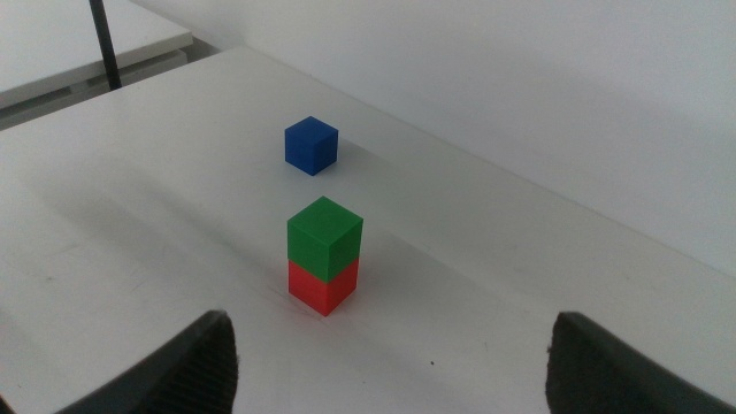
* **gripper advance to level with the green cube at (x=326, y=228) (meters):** 0.34
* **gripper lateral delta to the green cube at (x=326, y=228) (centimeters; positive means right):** -4
